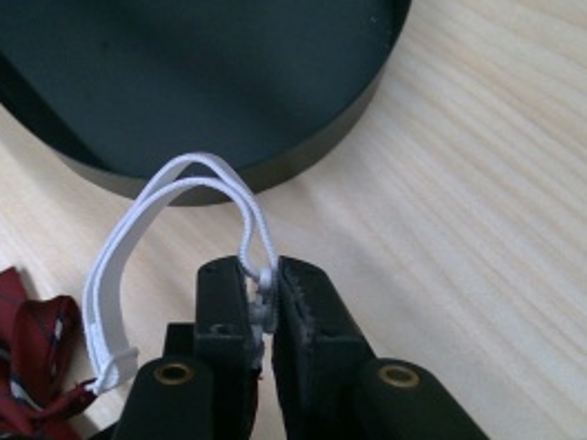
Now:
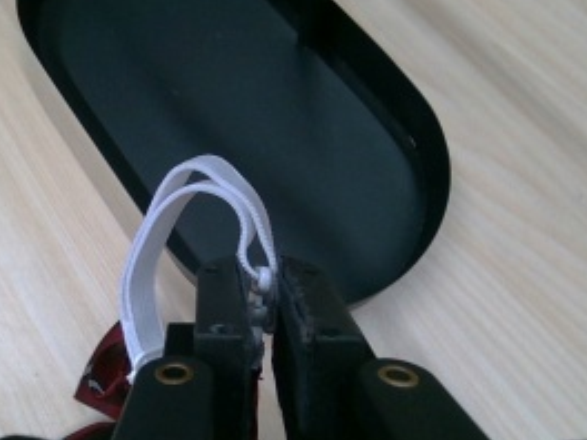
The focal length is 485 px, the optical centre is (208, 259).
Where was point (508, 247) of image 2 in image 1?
[508, 62]
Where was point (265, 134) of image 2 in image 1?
out of view
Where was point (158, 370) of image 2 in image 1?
on the gripper
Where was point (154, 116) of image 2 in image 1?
out of view
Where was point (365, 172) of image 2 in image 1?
out of view
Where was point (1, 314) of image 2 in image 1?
out of view
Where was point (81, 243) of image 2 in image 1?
out of view
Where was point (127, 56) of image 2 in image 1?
out of view
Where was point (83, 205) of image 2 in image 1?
out of view
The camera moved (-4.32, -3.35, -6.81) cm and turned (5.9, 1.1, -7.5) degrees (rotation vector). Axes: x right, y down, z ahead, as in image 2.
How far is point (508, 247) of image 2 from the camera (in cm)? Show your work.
Same point in image 1: (508, 62)
Lens distortion: small
With the camera's turn undone = (508, 62) rotated by (-5.9, -1.1, 7.5) degrees = (505, 158)
Parallax in y = 158 − 247 = -89 px
Pixels from centre = 158 − 259 = -101 px
Depth = (focal length × move down − pixels from centre × move ahead) ÷ parallax = (485 × (-3.35) − (-101) × (-6.81)) ÷ (-89) = (-1624.75 − 687.81) ÷ (-89) = -2312.56 ÷ (-89) = 26.0 cm
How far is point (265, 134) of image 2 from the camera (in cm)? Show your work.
Same point in image 1: out of view, so can't triangulate
Estimated depth ≈ 27.9 cm
